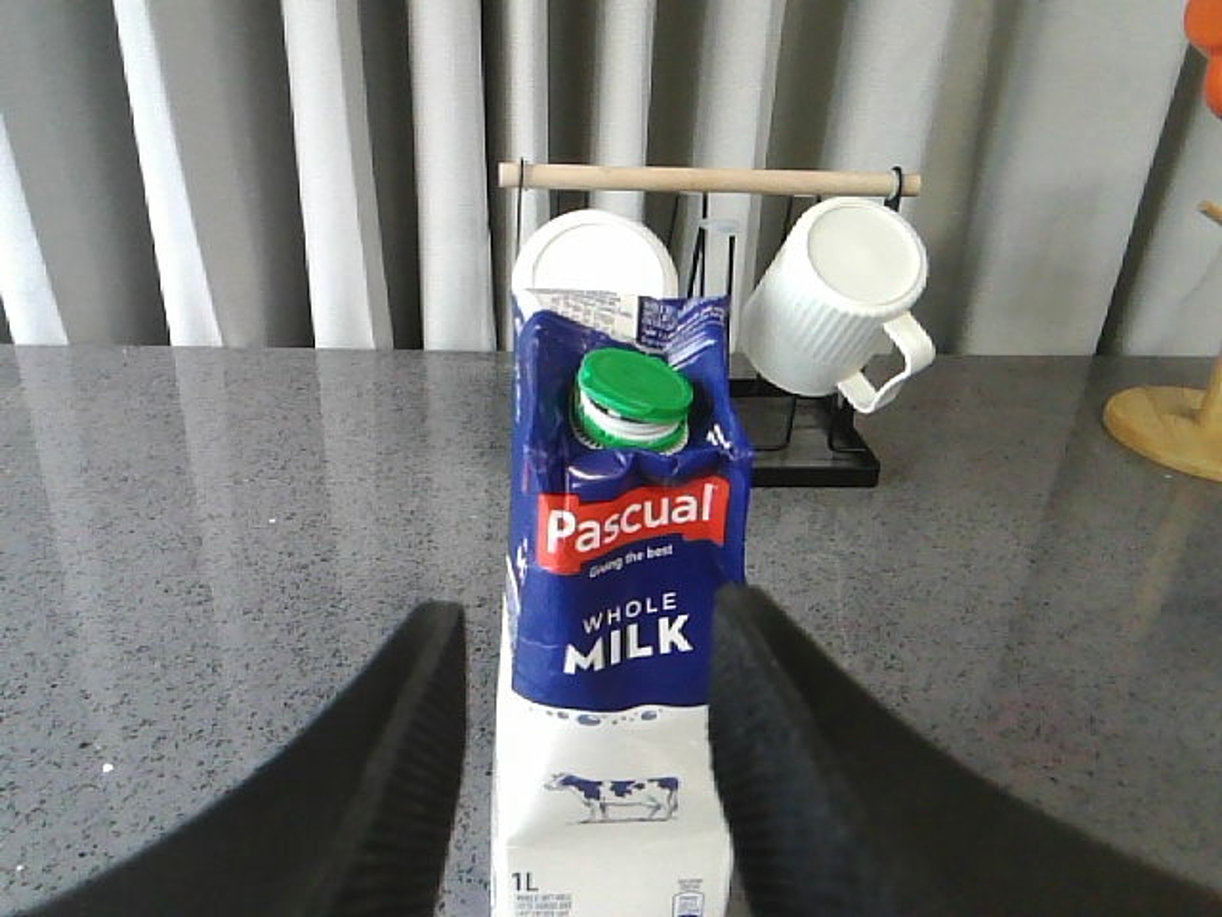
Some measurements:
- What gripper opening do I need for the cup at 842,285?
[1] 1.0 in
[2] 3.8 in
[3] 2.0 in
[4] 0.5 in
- [2]
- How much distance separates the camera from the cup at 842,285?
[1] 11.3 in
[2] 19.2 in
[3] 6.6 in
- [2]
